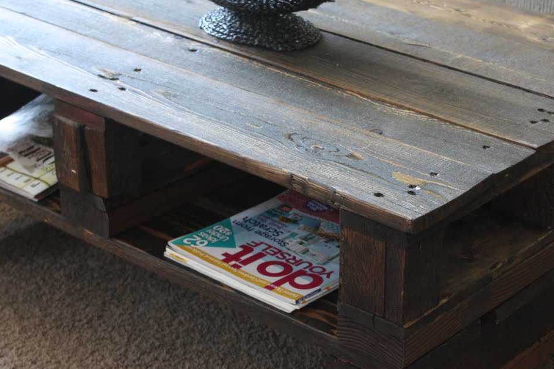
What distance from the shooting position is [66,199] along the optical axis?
4.15 feet

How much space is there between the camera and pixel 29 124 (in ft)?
4.83

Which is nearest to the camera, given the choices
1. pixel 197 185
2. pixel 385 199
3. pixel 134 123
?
pixel 385 199

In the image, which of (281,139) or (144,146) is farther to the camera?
(144,146)

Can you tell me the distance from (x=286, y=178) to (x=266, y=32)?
0.35 meters

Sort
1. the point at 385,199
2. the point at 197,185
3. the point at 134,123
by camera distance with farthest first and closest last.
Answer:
the point at 197,185
the point at 134,123
the point at 385,199

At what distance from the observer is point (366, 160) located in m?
1.01

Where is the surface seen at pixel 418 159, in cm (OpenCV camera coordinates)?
(14, -2, 101)

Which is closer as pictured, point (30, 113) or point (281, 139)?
point (281, 139)

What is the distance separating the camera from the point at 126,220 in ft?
4.09

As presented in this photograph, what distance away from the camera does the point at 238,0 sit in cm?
125

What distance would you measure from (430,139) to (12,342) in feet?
2.12

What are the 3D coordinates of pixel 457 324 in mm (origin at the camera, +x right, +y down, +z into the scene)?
(184, 143, 1053)

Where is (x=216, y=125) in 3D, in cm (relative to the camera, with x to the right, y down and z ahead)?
(-6, -6, 108)

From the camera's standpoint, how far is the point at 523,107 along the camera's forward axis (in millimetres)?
1123

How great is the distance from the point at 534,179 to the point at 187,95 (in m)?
0.39

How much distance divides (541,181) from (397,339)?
275 mm

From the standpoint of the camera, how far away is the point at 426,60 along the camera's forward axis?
1255 mm

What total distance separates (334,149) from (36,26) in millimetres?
513

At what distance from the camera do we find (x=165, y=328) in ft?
4.59

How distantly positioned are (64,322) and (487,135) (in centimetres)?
66

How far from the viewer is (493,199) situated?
1.19 m
